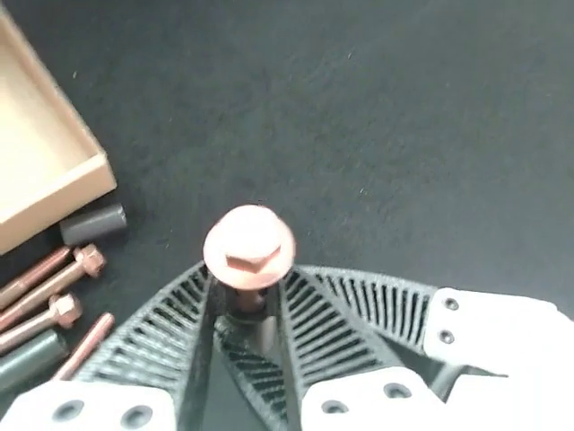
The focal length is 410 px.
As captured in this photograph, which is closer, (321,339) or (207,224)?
(321,339)

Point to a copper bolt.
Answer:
[248,247]

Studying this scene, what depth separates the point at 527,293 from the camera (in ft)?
0.967

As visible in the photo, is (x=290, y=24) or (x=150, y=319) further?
(x=290, y=24)

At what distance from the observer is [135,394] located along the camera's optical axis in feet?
0.242

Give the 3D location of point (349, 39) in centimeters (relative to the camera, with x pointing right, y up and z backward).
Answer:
(5.2, 12.3, -29.6)

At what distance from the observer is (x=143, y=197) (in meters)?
0.239

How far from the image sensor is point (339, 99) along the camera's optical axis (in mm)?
285

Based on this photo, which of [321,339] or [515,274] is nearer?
[321,339]

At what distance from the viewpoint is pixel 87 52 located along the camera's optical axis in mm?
245

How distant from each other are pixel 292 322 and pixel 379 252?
18.7 cm

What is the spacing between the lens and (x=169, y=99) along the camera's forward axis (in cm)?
25.3

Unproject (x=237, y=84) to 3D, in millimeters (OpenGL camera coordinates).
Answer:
(-26, 81, -266)

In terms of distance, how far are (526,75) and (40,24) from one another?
1.178 ft

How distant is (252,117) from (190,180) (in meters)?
0.059

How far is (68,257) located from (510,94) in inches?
13.39

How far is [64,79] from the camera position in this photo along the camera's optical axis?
239 millimetres

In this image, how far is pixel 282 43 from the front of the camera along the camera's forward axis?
0.919ft
